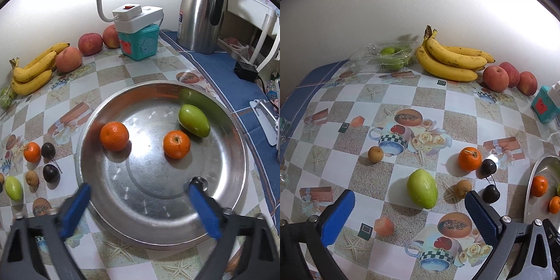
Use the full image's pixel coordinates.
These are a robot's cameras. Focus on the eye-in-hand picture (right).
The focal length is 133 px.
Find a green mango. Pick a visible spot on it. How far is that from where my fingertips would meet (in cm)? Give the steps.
Where the fingertips would meet: pixel (408, 186), depth ~ 13.1 cm
Green mango: pixel (422, 191), depth ~ 15.2 cm
Forward = object depth - fingertip depth = 15.2 - 13.1 = 2.1 cm
Right of the fingertips ~ 1.7 cm
Down from the fingertips ~ 1.3 cm
Total distance = sqrt(forward**2 + right**2 + down**2) = sqrt(2.1**2 + 1.7**2 + 1.3**2) = 3.0 cm
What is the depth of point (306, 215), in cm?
17.4
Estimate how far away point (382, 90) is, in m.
0.276
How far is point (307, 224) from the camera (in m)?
0.054
